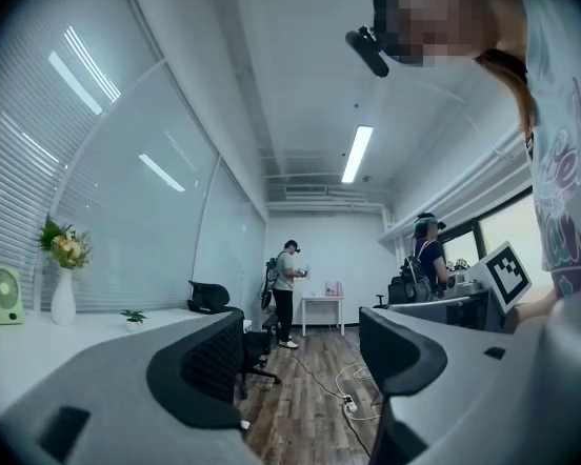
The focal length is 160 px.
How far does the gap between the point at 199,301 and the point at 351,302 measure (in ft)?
10.441

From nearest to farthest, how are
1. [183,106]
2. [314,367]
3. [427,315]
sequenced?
[427,315] < [183,106] < [314,367]

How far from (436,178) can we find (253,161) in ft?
10.771

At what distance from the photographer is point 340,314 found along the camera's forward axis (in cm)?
308.0

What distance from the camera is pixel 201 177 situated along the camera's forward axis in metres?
1.401

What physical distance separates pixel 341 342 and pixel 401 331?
3131 mm

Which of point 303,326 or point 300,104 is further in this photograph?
point 303,326

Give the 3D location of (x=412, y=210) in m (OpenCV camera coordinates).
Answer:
(2.502, -0.450, 2.755)

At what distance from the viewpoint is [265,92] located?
1803 millimetres

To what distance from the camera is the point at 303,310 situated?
2.908 metres

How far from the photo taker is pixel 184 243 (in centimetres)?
120.5

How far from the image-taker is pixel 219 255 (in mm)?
1764

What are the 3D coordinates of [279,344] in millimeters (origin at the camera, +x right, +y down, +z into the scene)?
(-203, 1854, 2315)

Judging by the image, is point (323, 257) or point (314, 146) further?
point (323, 257)

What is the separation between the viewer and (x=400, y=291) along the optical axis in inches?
104.42

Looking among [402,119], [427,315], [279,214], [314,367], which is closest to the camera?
[427,315]

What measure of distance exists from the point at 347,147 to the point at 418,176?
1.531 metres

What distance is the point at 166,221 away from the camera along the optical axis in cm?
101.1

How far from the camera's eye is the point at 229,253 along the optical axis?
2.035 m

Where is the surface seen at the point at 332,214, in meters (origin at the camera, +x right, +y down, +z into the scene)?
(1.061, -0.474, 3.953)

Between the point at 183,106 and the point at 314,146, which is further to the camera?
the point at 314,146

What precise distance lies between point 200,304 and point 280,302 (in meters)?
1.605

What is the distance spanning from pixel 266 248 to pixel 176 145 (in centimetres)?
296.2
